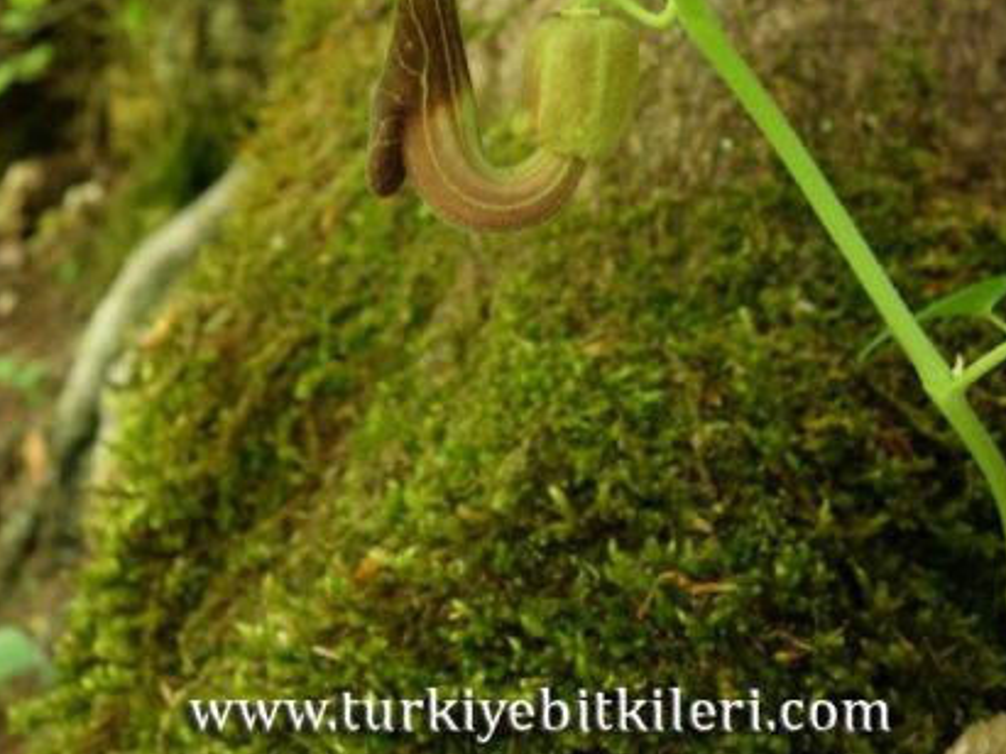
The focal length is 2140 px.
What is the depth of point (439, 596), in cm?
28.1
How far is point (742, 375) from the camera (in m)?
0.296
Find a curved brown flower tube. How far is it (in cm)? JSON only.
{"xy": [449, 111], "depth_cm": 23.8}
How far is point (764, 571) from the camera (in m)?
0.276
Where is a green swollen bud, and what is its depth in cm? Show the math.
Position in the image: (581, 84)
Edge pixels: (576, 157), (586, 11)
Size in pixels = √((586 − 576)² + (157 − 11)²) = 146 px
Physical size ≈ 1.7 cm
Distance from the camera = focal length × physical size / size in pixels = 2140 × 1.7 / 146 = 24.9 cm
